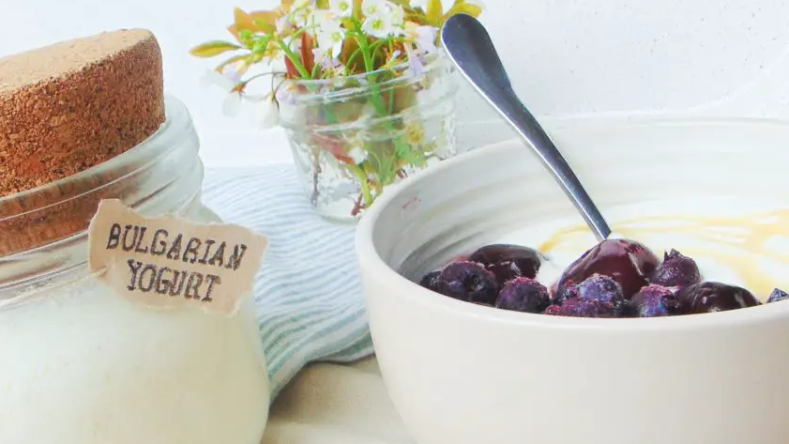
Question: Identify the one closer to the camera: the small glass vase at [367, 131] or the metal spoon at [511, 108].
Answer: The metal spoon is the nearer one.

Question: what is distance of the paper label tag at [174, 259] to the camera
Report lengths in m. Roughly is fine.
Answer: It's 0.35 metres away.

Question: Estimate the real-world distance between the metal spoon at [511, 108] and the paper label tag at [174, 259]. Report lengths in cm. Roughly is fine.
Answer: approx 11 centimetres

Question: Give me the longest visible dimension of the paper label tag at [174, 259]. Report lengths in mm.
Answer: Approximately 41 millimetres.

